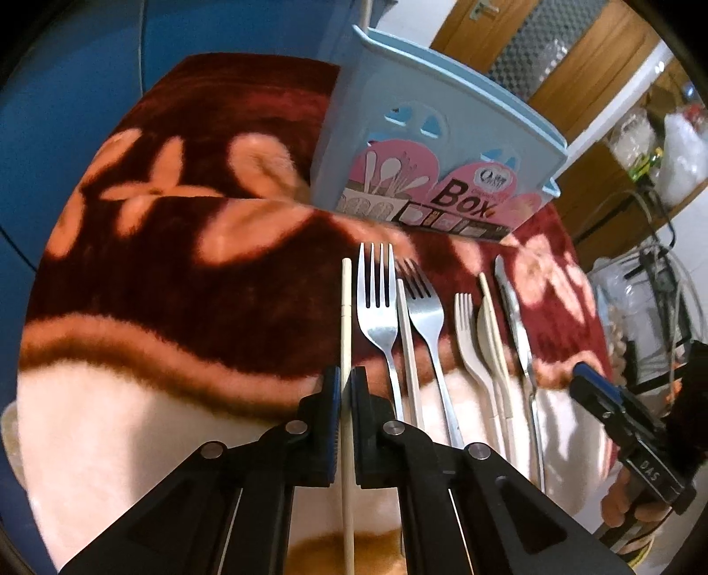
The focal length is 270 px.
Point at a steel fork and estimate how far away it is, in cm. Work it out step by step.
Location: (377, 318)
Edges: (363, 333), (397, 331)
Apparent size = √((397 - 363)² + (333 - 331)²) = 34 px
True size ≈ 1.9 cm
Distance = focal length × true size / apparent size = 270 × 1.9 / 34 = 15.1 cm
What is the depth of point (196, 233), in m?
0.133
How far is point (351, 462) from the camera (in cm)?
10.7
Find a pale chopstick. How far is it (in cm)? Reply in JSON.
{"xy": [345, 346], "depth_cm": 12.9}
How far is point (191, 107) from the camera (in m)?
0.175
